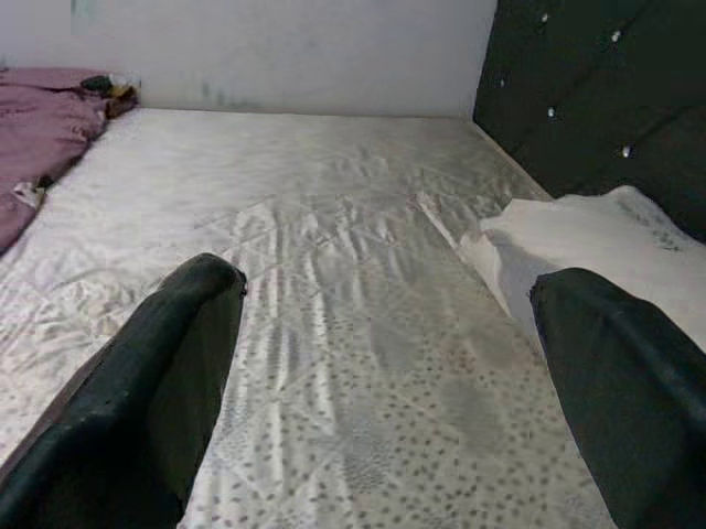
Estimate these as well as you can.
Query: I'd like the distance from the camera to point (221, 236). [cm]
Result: Along the camera's viewing axis, point (221, 236) is 82.8 cm out.
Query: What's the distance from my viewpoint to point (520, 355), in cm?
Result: The camera is separated from point (520, 355) by 65.4 cm.
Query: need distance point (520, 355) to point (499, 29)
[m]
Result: As the crow flies, point (520, 355) to point (499, 29) is 1.025 m.
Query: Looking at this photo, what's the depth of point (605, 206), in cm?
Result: Measured from the camera, point (605, 206) is 72.0 cm away.
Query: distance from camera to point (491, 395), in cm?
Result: From the lens, point (491, 395) is about 59.2 cm away.
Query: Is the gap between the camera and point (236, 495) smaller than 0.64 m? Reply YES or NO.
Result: YES
